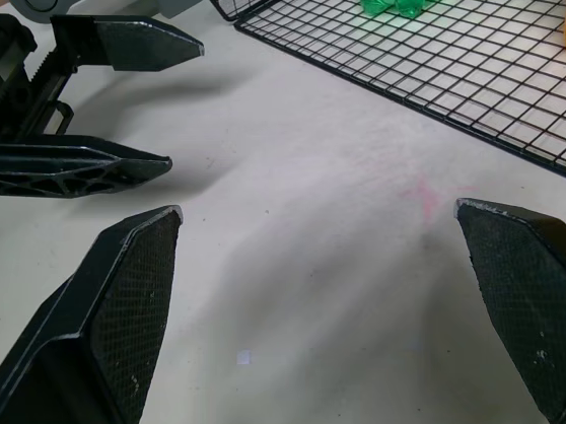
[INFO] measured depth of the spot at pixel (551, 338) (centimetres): 7
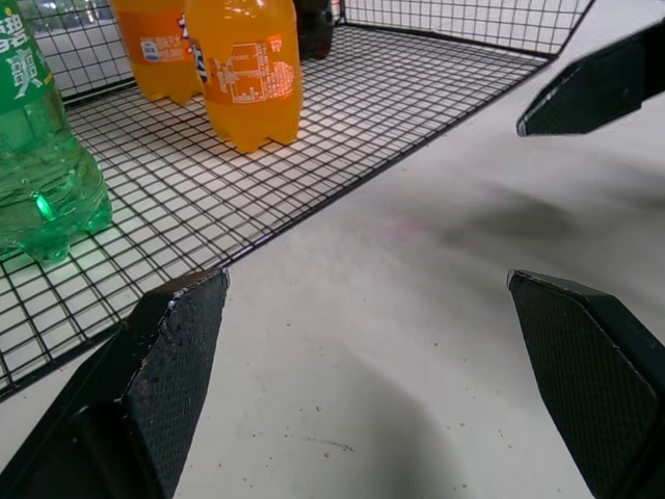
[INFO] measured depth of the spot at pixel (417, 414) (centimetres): 13
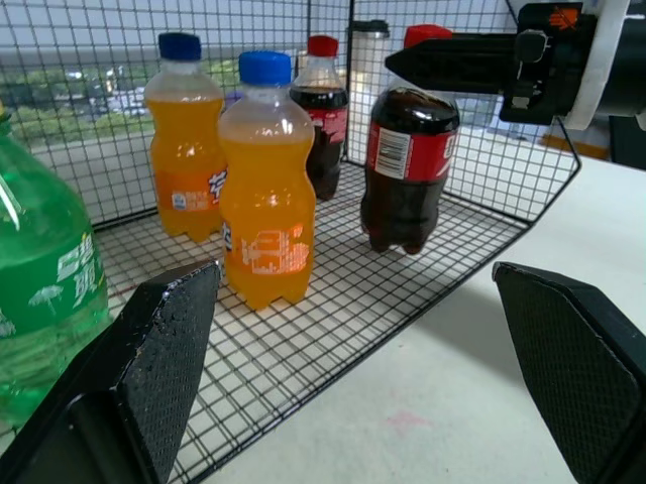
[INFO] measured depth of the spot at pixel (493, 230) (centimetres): 39
